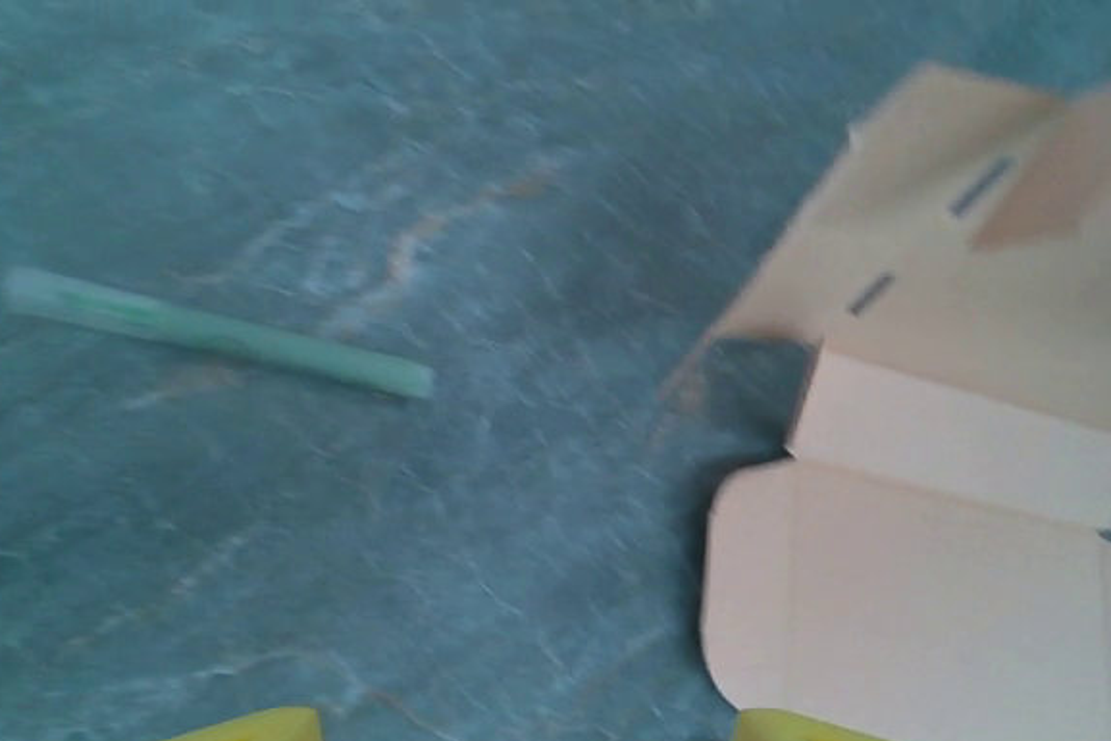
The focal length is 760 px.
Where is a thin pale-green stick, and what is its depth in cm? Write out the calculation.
Location: (35, 293)
Edge pixels: (3, 286), (432, 379)
Size in the image = √((432 - 3)² + (379 - 286)²) = 439 px
True size ≈ 12.5 cm
Depth = focal length · true size / size in the image = 760 · 12.5 / 439 = 21.6 cm
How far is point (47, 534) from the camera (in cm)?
19.6
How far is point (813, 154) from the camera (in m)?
0.347
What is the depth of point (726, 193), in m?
0.319
